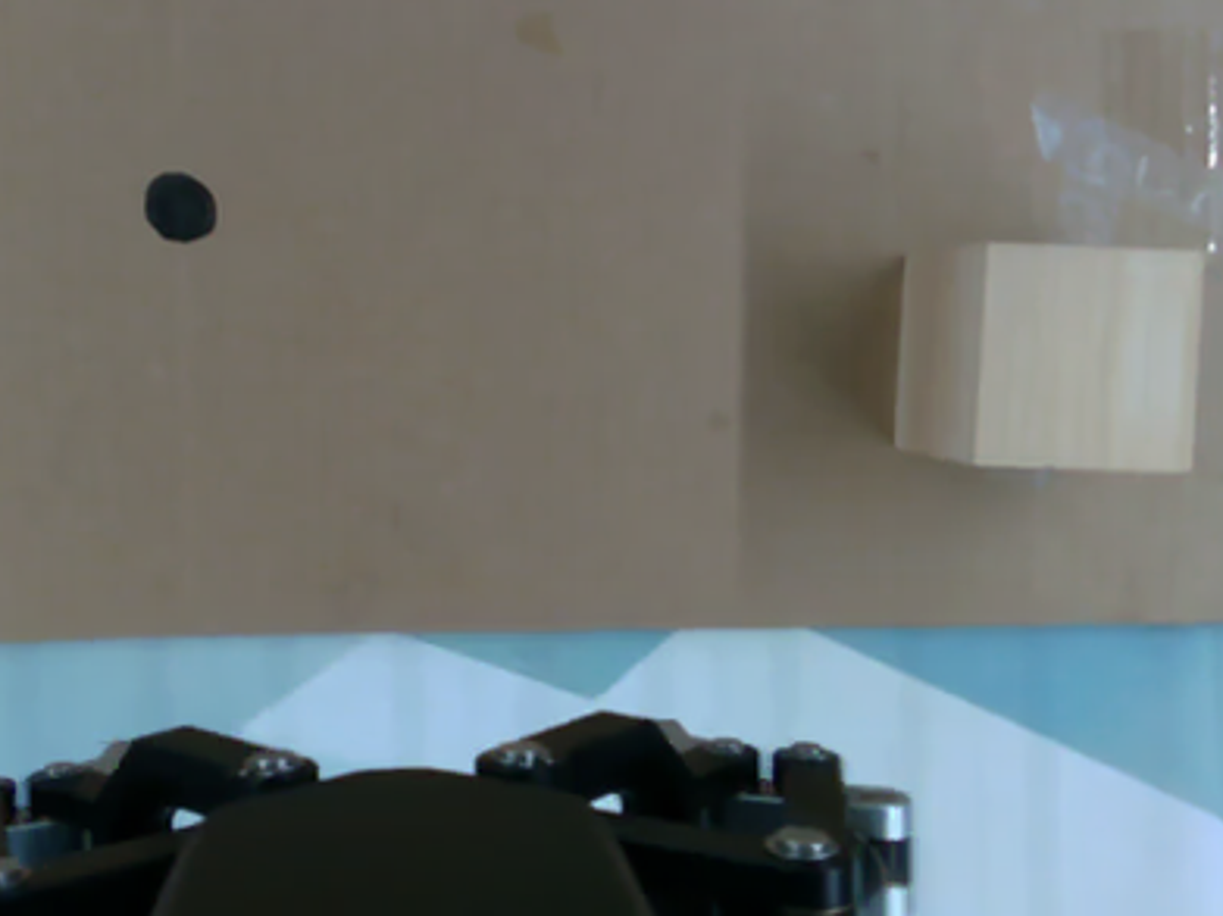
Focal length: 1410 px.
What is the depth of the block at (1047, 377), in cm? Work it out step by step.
True size ≈ 6.0 cm
Edge pixels: (1044, 466), (1054, 244)
Size in the image = sqrt((1054 - 1044)^2 + (466 - 244)^2) = 222 px
Depth = focal length * true size / size in the image = 1410 * 6.0 / 222 = 38.1 cm
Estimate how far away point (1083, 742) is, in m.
0.450
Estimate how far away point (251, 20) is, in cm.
43.6
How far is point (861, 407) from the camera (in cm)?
44.1
